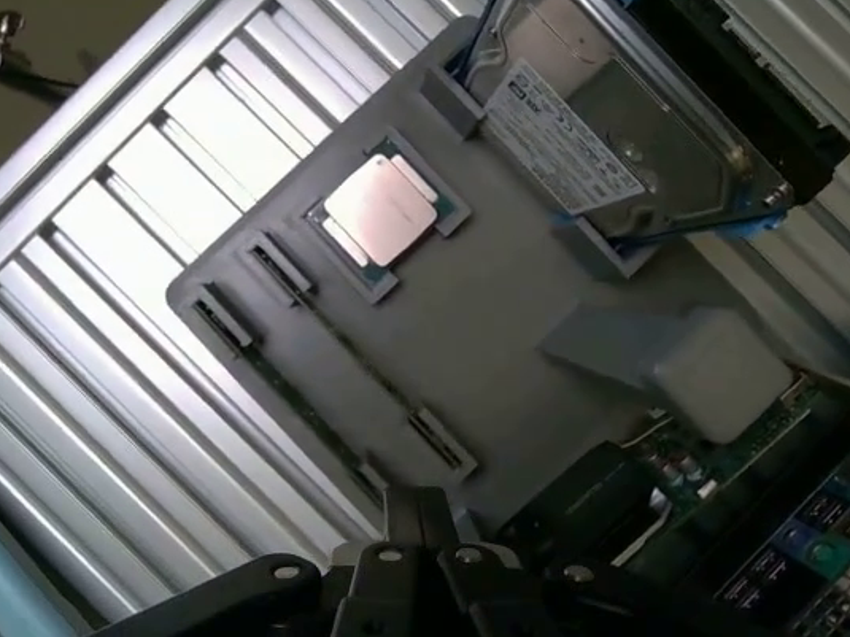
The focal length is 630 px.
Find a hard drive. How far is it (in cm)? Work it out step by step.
Pixel: (620, 119)
Edges: (492, 5), (701, 227)
Size in pixels = sqrt((701 - 492)**2 + (227 - 5)**2) = 305 px
Real size ~ 9.9 cm
Distance = focal length * real size / size in pixels = 630 * 9.9 / 305 = 20.4 cm
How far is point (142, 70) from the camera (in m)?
0.318
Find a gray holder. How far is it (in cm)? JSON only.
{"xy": [526, 358], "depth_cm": 30.3}
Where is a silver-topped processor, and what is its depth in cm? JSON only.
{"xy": [383, 208], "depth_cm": 29.1}
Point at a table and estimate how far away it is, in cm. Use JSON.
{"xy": [178, 181], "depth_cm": 31.4}
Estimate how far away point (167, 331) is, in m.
0.312
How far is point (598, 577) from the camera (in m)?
0.100
